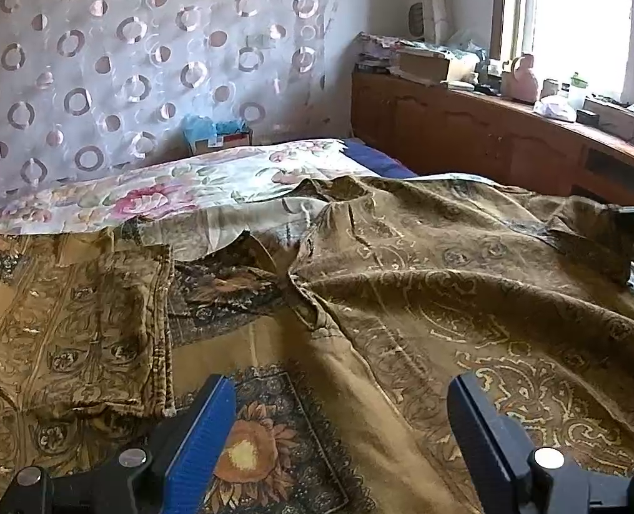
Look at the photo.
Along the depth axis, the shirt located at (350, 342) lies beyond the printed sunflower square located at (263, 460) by 6.5 centimeters.
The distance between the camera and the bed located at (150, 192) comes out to 112.3 centimeters.
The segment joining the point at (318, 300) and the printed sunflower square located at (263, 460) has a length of 11.3 centimeters.
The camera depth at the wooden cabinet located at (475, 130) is 150.8 centimeters.
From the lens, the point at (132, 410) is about 16.9 centimeters away.
